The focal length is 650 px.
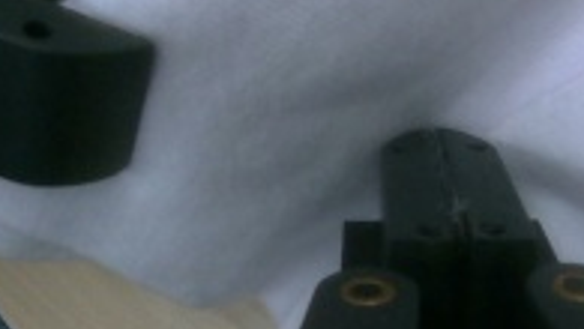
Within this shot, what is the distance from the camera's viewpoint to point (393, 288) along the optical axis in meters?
0.067

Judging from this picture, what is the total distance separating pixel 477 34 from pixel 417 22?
0.012 m

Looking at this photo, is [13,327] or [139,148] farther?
[13,327]

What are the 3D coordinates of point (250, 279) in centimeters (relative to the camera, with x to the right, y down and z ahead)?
(-0.6, 1.7, 10.1)

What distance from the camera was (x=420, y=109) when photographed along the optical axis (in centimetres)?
9.3

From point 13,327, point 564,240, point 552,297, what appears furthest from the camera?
point 13,327

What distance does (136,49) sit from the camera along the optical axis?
74 millimetres

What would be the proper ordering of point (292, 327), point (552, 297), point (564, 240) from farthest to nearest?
point (292, 327) → point (564, 240) → point (552, 297)

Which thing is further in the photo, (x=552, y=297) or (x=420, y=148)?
(x=420, y=148)

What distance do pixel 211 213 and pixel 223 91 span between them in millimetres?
22

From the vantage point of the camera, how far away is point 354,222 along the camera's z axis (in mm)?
83

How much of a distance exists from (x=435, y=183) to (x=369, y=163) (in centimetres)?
1.6

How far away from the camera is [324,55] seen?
0.305 feet

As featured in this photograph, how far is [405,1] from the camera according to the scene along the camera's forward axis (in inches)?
3.61

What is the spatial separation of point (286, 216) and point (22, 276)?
0.320ft

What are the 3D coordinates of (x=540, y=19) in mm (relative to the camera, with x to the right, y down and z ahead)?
(38, -22, 95)

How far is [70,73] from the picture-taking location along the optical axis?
0.070m

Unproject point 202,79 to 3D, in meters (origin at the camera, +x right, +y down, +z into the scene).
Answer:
(-0.012, -0.012, 0.090)

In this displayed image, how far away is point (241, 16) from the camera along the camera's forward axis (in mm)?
87

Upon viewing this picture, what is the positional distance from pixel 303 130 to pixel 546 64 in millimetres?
38

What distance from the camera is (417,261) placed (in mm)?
72

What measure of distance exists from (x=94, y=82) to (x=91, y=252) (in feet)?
0.123
